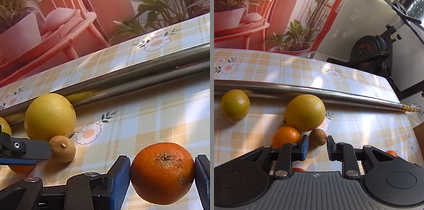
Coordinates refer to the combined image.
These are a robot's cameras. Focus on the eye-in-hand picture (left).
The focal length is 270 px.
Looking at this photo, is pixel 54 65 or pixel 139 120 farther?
pixel 54 65

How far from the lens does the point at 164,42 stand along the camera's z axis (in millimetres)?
363

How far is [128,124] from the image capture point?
0.28 meters

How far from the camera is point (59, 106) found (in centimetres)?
28.4

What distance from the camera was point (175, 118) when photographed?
24.7 cm

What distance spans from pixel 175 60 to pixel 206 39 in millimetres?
81

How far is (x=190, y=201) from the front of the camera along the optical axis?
0.590 ft

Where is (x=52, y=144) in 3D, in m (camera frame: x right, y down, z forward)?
(-0.053, 0.039, 0.268)

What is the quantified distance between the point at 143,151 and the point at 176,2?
771mm

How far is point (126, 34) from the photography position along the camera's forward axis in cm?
81.0

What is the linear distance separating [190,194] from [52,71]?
356 millimetres

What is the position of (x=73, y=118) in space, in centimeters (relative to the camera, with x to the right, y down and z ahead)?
(-3.3, 1.4, 29.2)

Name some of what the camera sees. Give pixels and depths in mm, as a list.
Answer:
- yellow citrus [50,117]: 280 mm
- orange tangerine [163,172]: 126 mm
- brown fruit [63,149]: 265 mm

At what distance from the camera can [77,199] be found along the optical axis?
0.08 metres

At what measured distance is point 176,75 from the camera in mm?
273

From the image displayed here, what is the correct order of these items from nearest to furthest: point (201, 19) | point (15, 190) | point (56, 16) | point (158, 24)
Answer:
1. point (15, 190)
2. point (201, 19)
3. point (56, 16)
4. point (158, 24)

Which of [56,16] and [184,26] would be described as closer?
[184,26]

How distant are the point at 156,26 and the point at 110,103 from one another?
58.4cm
